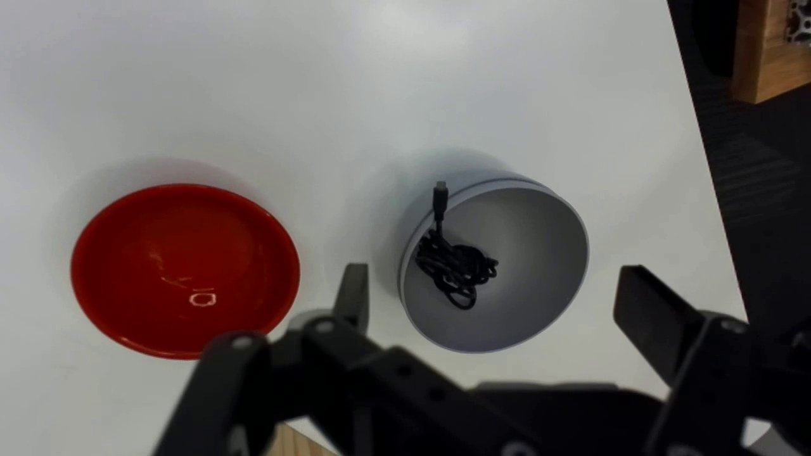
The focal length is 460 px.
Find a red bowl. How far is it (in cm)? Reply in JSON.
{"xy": [184, 272], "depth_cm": 41.0}
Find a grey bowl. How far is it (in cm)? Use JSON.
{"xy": [538, 272], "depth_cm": 46.0}
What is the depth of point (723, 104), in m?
1.34
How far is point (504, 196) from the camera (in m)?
0.43
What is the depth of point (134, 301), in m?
0.39
